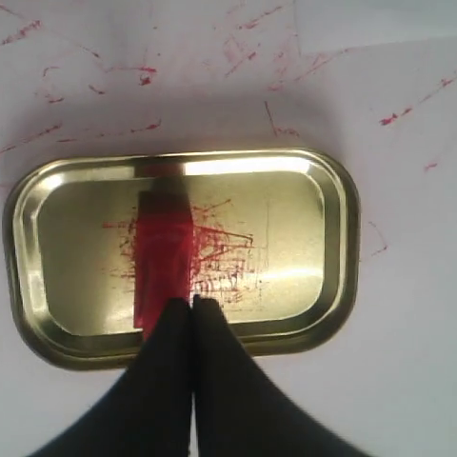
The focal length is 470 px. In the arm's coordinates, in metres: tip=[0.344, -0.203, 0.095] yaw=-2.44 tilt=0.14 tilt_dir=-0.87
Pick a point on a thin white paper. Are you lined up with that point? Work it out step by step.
Thin white paper: at (330, 24)
Spot straight below the gripper: (188, 268)
Offset right in the picture ≈ 0.052 m
Offset up in the picture ≈ 0.085 m
Picture right, in the arm's axes = (cos(yaw), sin(yaw)) = (cos(-2.44), sin(-2.44)) = (-0.764, -0.645)
Picture up, in the arm's axes = (-sin(yaw), cos(yaw)) = (0.645, -0.764)
Move = offset right × picture right + offset up × picture up = 0.052 × (-0.764, -0.645) + 0.085 × (0.645, -0.764) = (0.015, -0.098) m
New position = tip + move = (0.344, -0.203) + (0.015, -0.098) = (0.359, -0.301) m
Distance to move = √(0.015² + (-0.098)²) = 0.099 m
Lined up (within 0.02 m)? 0.099 ≥ 0.02, so no
